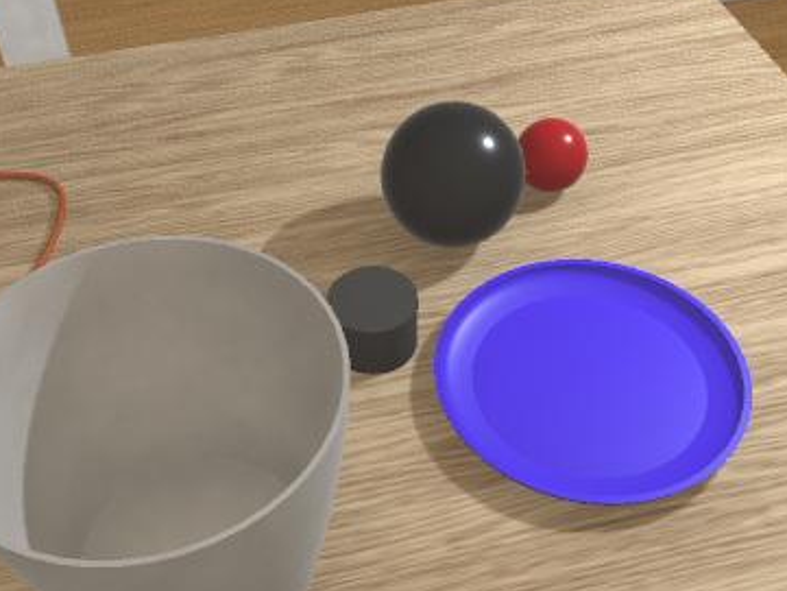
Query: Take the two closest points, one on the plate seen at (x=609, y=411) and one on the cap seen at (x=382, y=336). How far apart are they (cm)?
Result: 1.1
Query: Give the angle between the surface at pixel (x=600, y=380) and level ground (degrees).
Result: 0
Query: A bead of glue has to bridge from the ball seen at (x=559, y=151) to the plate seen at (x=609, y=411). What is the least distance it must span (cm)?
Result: 5.1
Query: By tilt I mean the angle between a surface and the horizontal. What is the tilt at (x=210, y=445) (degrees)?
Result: 77
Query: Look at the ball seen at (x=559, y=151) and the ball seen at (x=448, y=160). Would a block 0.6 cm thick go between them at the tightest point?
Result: yes
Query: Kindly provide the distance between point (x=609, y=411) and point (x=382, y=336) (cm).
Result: 10.7
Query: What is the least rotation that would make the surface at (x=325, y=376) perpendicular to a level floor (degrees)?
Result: 8
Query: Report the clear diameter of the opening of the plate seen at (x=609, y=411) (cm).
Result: 13.6
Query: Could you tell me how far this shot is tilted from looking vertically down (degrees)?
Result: 44
